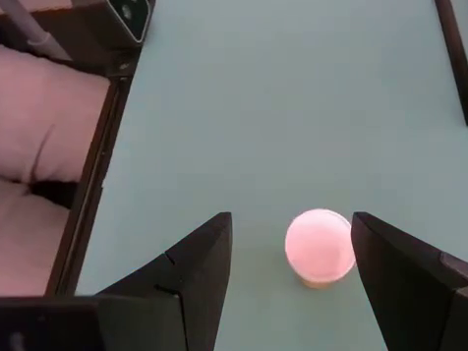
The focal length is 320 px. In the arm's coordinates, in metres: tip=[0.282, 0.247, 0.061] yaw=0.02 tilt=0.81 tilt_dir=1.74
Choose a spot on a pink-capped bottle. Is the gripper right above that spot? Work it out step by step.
Pink-capped bottle: pixel (320, 245)
Where the gripper would land: (301, 234)
Error right in the image ≈ 0.006 m
Error up in the image ≈ -0.004 m
Image right, in the arm's axes = (cos(yaw), sin(yaw)) = (cos(0.02), sin(0.02)) = (1.000, 0.020)
Image up, in the arm's axes = (-sin(yaw), cos(yaw)) = (-0.020, 1.000)
Move = error right * image right + error up * image up = 0.006 * (1.000, 0.020) + (-0.004) * (-0.020, 1.000) = (0.006, -0.004) m
Target = tip + move = (0.282, 0.247) + (0.006, -0.004) = (0.288, 0.243) m
Length of the move = sqrt(0.006^2 + (-0.004)^2) = 0.007 m
Lined up (within 0.02 m)? 0.007 < 0.02, so yes
